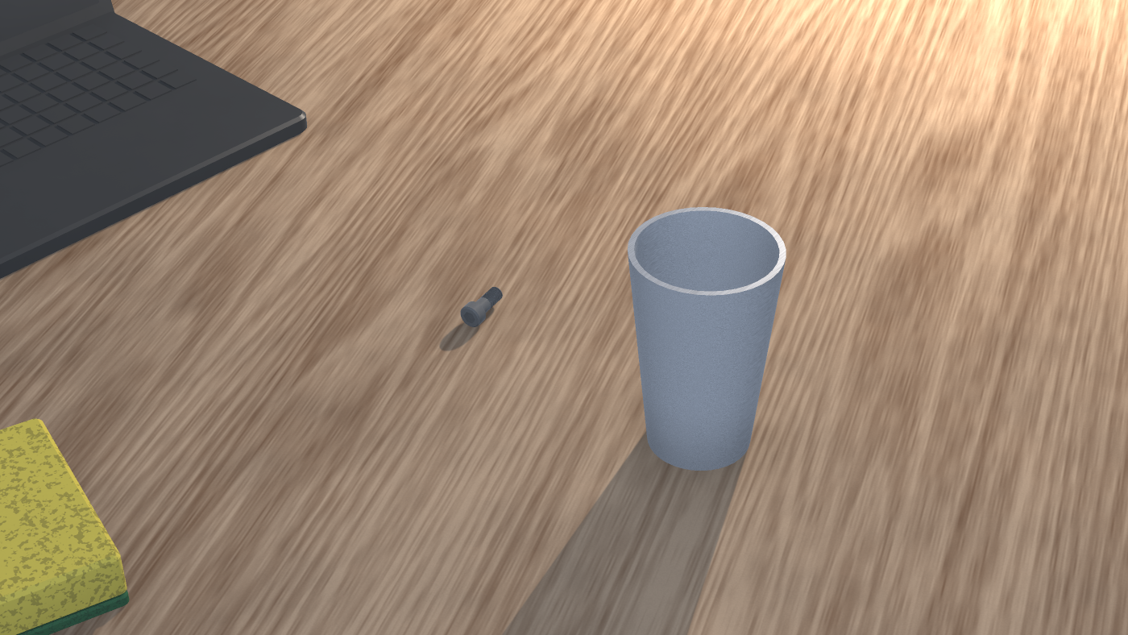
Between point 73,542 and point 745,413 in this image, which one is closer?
point 73,542

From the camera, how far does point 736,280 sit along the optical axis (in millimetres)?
872

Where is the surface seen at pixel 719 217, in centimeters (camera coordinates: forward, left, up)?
(86.0, -7.2, 4.6)

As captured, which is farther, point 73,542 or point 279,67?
point 279,67

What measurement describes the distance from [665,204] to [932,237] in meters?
0.15

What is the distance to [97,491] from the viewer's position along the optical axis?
2.849ft

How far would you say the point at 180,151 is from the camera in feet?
3.60

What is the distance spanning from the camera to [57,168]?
1081mm

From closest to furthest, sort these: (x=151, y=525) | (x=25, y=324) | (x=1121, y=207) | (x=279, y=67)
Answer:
(x=151, y=525) < (x=25, y=324) < (x=1121, y=207) < (x=279, y=67)

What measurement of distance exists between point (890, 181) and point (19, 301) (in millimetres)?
494

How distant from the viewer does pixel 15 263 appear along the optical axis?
1.01 m

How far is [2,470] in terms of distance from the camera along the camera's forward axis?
2.746ft

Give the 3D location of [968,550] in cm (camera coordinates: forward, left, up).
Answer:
(83.1, -18.1, -10.4)

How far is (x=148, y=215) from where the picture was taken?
3.482 ft

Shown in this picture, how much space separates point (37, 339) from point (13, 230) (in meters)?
0.09

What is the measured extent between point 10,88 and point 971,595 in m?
0.68

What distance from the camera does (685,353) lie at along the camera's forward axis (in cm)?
82.9
